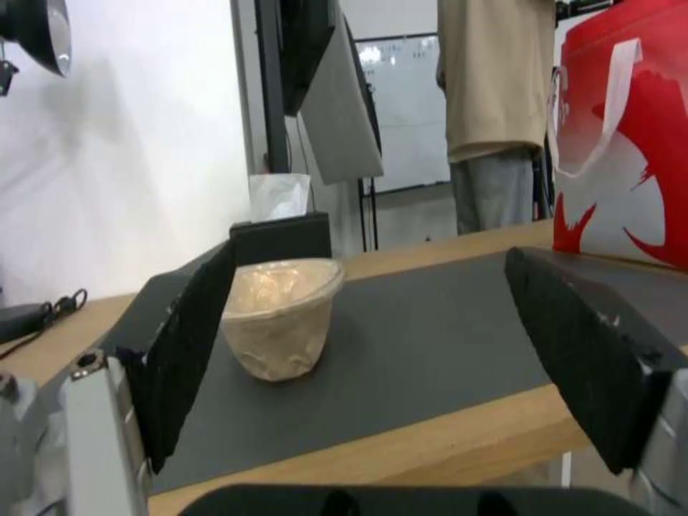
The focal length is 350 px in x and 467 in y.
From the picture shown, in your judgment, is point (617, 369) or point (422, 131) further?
point (422, 131)

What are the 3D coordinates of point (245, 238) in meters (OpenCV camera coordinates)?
(-0.193, -0.029, 0.689)

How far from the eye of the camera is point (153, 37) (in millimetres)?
767

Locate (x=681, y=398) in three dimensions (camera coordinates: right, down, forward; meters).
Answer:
(0.067, 0.021, 0.068)

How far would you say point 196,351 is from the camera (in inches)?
3.87

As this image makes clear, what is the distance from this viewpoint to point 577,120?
53.7 centimetres

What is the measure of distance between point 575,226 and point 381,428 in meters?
0.51

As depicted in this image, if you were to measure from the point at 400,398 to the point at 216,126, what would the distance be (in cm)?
69.4

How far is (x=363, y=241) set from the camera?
3.03 meters

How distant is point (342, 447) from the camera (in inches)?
10.13

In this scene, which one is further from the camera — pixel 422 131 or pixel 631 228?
pixel 422 131

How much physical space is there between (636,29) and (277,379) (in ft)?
1.81

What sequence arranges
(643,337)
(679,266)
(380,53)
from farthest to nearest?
(380,53) → (679,266) → (643,337)

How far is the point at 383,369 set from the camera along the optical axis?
1.152 feet

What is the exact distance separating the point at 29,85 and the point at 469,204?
1.37 m

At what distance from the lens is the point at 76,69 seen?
2.440ft

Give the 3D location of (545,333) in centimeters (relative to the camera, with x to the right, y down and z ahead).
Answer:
(6.1, 1.7, 10.4)

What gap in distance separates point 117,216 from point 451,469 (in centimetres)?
82.8

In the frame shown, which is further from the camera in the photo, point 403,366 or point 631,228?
point 631,228

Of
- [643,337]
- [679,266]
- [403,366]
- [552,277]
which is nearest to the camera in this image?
[643,337]

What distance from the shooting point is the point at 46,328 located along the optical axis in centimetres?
61.7

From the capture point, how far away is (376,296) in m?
0.56

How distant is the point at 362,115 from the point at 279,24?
91.3 centimetres
